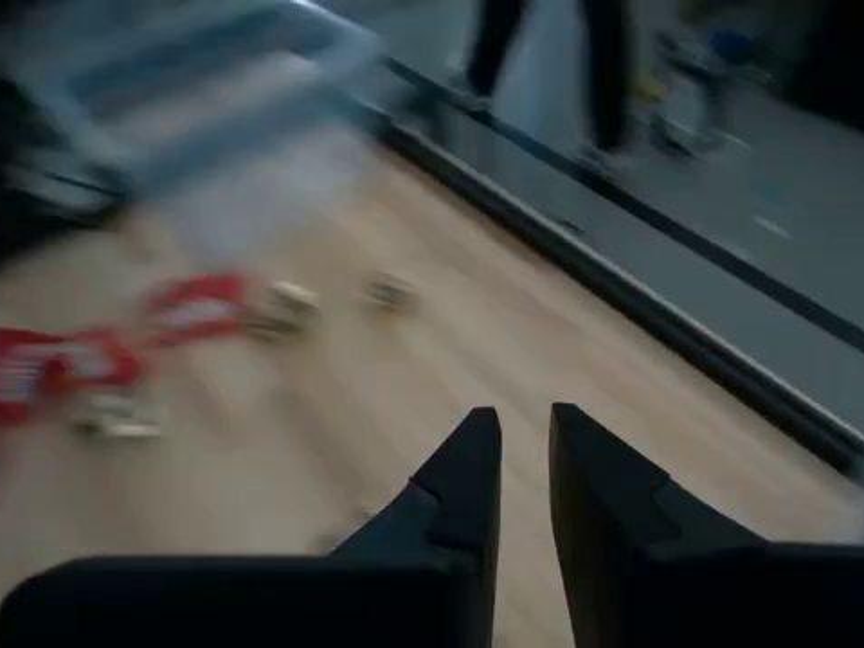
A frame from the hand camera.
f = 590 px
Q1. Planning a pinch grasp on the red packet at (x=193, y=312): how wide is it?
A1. The red packet at (x=193, y=312) is approximately 8.4 cm in width.

